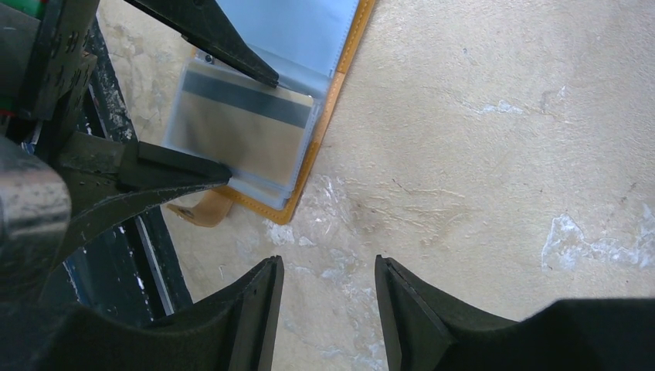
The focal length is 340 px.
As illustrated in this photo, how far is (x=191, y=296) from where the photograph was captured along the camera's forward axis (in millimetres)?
249

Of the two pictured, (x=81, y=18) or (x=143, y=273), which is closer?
(x=81, y=18)

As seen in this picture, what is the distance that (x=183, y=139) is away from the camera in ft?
0.707

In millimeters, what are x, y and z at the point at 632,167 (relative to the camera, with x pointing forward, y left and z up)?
(166, -150, 11)

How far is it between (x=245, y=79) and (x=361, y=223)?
11.2cm

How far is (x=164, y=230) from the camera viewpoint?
249mm

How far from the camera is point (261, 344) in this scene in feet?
0.333

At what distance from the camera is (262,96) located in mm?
198

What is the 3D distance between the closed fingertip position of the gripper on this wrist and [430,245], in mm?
78

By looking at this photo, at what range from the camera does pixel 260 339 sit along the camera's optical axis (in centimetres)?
10.1

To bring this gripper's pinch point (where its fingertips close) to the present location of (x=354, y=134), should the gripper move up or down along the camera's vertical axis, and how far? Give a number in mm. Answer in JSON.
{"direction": "up", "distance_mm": 69}

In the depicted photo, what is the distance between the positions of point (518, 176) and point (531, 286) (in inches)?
2.45

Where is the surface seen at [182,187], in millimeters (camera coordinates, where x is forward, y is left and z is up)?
(165, 74, 1)

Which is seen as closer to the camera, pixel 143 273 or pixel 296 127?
pixel 296 127

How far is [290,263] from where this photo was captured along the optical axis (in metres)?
0.223

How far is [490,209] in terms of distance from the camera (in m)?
0.186

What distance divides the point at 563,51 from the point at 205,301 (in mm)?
196

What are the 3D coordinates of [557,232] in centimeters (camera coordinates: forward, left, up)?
(17.9, -12.0, -2.3)

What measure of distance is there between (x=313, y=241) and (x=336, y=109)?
8.4cm

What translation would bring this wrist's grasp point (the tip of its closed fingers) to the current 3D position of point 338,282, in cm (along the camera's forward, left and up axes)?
(6.9, -0.6, -2.4)

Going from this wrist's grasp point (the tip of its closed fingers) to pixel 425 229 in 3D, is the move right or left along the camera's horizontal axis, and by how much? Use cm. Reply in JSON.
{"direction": "right", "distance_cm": 5.6}

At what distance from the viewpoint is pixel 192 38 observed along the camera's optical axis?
4.97 inches

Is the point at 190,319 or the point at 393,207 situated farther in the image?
the point at 393,207

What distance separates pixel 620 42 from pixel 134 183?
23.4cm

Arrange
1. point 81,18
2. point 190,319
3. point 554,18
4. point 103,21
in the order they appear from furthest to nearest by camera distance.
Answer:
point 103,21 → point 554,18 → point 81,18 → point 190,319

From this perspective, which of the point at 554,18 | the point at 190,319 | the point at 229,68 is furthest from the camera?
the point at 229,68

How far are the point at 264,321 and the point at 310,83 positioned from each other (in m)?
0.139
